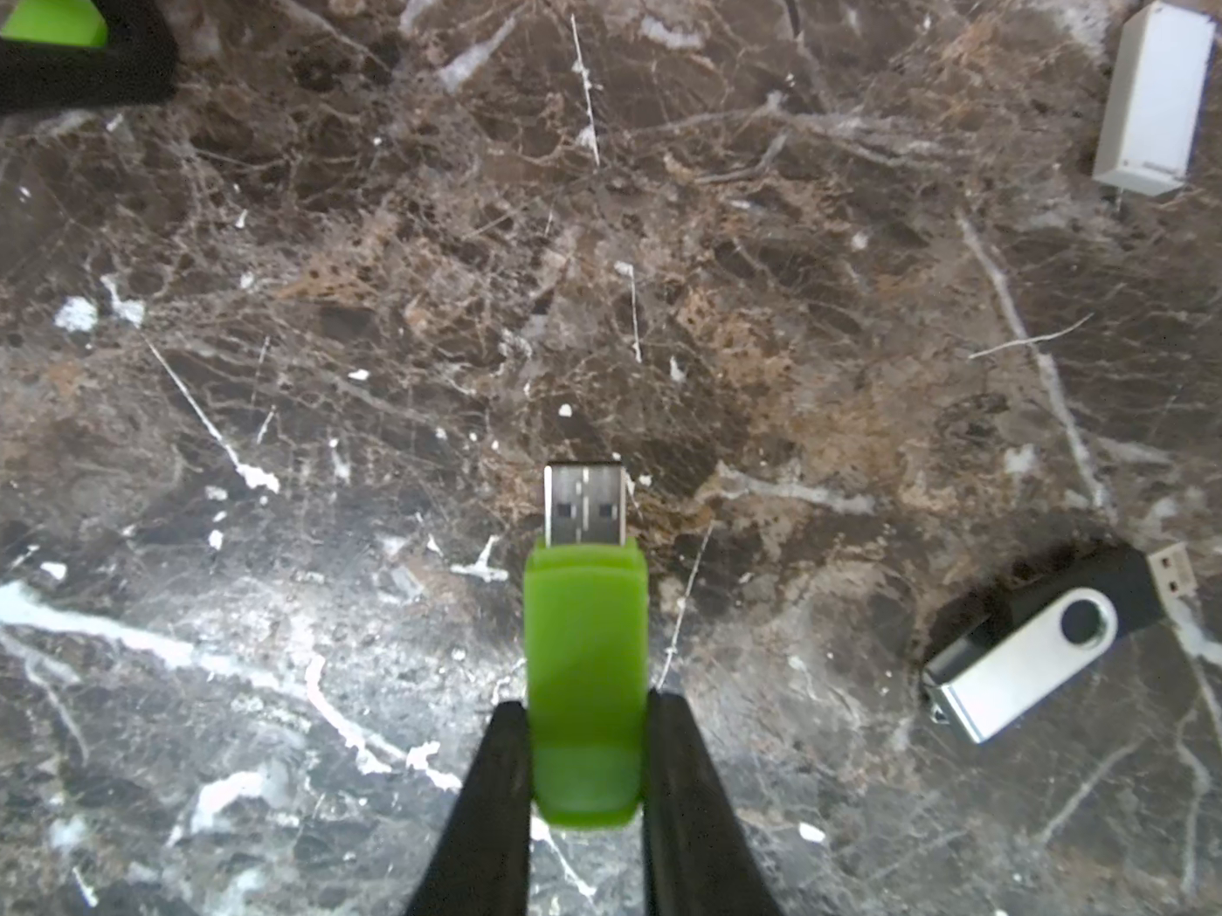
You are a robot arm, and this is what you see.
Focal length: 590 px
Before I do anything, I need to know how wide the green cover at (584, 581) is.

Around 0.7 in, I'd say.

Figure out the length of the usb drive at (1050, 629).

It's about 3.1 in long.

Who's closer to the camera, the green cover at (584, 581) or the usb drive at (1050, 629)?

The green cover sits closer.

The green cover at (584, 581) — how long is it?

Looks like 1.6 in.

